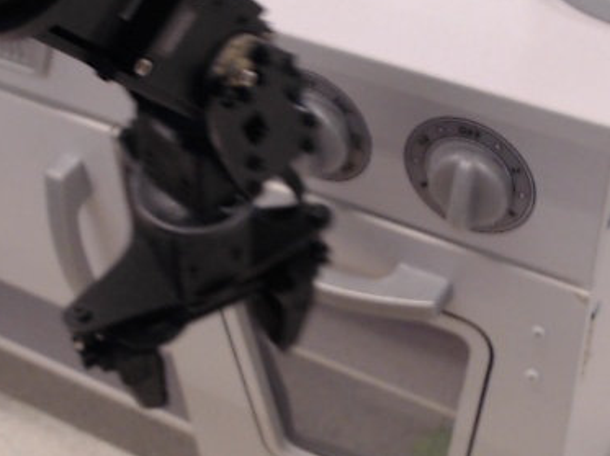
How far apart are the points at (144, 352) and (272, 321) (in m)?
0.067
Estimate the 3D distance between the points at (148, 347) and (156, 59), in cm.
14.4
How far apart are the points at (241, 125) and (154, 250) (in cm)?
9.2
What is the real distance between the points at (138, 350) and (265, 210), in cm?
7.0
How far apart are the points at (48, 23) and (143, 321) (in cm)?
16.7
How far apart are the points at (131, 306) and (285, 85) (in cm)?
9.8
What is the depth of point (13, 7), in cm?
18.8
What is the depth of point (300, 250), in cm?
37.6
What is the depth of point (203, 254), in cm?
33.0
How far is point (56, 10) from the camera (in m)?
0.191
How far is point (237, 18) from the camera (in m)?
0.253
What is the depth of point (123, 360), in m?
0.349
